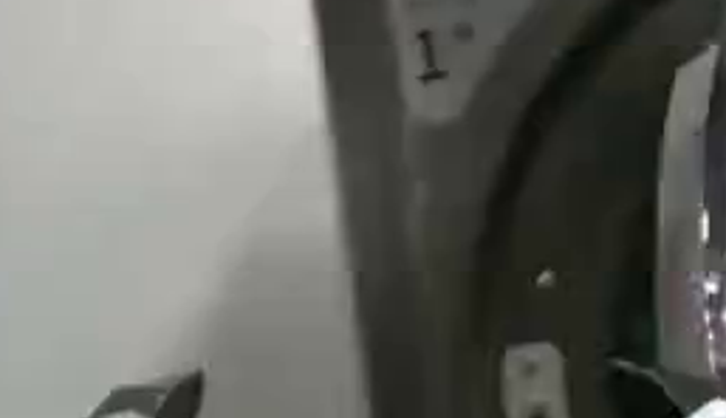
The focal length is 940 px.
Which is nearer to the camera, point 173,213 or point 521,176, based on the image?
point 521,176

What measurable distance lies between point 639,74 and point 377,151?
0.501ft

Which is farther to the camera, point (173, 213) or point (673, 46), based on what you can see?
point (173, 213)

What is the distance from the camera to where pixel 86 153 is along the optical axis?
1.08m

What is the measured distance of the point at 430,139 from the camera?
19.93 inches

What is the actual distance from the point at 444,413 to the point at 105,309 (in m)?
0.65

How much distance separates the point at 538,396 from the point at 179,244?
2.136ft

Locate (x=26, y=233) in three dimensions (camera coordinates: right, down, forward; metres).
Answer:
(-0.383, 0.027, 1.068)

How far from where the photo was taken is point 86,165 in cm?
108.1

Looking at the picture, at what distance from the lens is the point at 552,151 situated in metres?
0.51

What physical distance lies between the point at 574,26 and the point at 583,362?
0.18m

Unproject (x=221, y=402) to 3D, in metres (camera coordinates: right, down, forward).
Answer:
(-0.156, 0.213, 1.044)

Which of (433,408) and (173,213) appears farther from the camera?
(173,213)

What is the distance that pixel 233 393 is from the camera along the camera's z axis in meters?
1.05

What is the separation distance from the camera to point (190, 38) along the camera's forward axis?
3.645 feet

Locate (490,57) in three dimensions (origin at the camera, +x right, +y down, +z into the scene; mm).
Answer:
(70, -83, 511)

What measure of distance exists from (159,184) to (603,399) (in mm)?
698

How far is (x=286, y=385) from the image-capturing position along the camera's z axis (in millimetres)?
1052

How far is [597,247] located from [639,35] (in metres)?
0.12

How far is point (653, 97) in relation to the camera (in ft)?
1.69

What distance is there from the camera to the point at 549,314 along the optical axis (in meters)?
0.50
